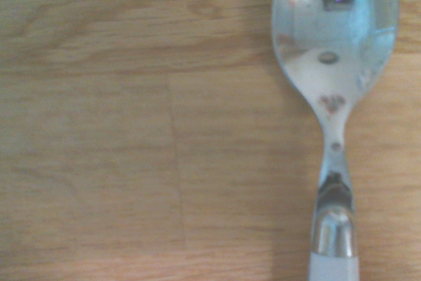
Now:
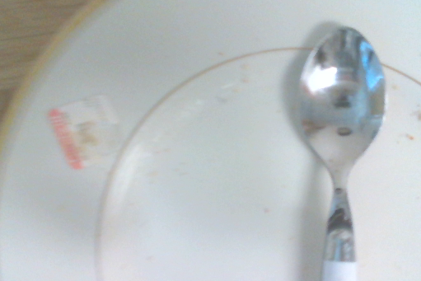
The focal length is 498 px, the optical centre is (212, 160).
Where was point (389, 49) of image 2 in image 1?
out of view
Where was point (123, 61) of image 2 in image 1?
out of view
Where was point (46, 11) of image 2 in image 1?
out of view
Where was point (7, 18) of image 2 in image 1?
out of view
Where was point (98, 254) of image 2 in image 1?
out of view
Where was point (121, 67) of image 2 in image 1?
out of view
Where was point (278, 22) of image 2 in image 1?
out of view
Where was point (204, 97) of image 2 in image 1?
out of view
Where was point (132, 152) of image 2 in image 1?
out of view
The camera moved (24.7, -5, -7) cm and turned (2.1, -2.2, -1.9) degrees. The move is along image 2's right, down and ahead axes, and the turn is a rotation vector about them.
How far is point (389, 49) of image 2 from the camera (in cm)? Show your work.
In image 1: out of view, so can't triangulate
Depth ~ 21.8 cm
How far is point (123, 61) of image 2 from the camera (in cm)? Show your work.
In image 1: out of view, so can't triangulate
Depth ~ 22.0 cm
